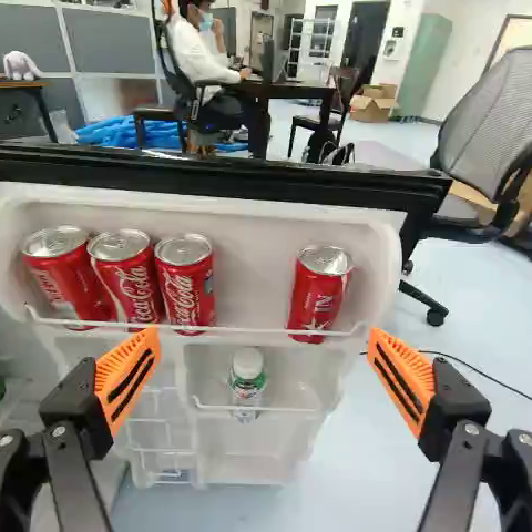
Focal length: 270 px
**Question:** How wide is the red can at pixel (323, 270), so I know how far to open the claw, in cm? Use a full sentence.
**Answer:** The red can at pixel (323, 270) is approximately 4.9 cm in width.

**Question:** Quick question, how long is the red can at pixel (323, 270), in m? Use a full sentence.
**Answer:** In real life, the red can at pixel (323, 270) is about 0.088 m long.

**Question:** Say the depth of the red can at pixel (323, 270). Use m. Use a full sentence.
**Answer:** The depth of the red can at pixel (323, 270) is 0.246 m.

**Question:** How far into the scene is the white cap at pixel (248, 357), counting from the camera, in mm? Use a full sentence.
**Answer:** From the viewpoint of this photo, the white cap at pixel (248, 357) is 357 mm away.

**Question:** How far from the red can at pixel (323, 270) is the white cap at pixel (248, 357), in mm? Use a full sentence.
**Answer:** The 3D distance between the white cap at pixel (248, 357) and the red can at pixel (323, 270) comes to 176 mm.

